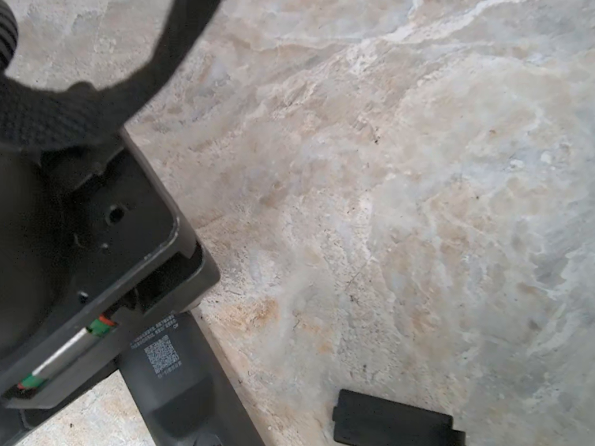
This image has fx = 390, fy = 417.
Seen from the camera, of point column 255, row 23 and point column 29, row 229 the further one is point column 255, row 23.
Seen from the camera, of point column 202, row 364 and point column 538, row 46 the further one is point column 538, row 46.
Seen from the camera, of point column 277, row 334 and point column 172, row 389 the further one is point column 277, row 334.
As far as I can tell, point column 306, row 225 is 8.8 inches from the camera.
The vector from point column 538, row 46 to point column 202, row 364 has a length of 10.4 inches.
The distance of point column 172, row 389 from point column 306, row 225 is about 4.3 inches.
